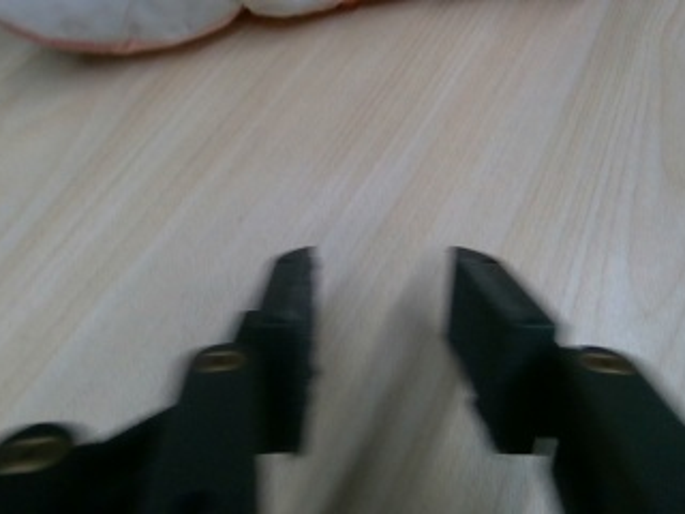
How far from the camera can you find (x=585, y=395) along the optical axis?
0.061 meters

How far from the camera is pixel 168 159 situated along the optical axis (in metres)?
0.136

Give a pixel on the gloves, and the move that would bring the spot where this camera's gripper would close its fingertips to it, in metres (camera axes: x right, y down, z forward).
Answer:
(125, 24), offset (-0.075, -0.077, 0.025)

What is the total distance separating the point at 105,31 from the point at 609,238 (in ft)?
0.514

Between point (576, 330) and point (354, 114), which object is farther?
point (354, 114)

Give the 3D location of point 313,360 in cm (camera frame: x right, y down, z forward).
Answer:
(-0.7, 2.4, 10.9)

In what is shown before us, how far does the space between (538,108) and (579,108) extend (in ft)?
0.042

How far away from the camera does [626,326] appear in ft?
0.379

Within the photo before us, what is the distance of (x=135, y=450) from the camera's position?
0.062 m

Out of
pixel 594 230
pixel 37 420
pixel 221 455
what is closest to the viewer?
pixel 221 455

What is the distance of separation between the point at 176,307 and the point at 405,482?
69 mm

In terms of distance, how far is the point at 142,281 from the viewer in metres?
0.120

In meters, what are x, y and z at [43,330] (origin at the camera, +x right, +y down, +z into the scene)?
(-0.074, 0.018, 0.115)

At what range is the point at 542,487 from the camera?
10.0 centimetres

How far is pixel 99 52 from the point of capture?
0.154 meters

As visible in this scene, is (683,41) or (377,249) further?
(683,41)

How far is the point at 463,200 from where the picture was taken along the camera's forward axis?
5.13 inches

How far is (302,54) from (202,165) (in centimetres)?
5.2
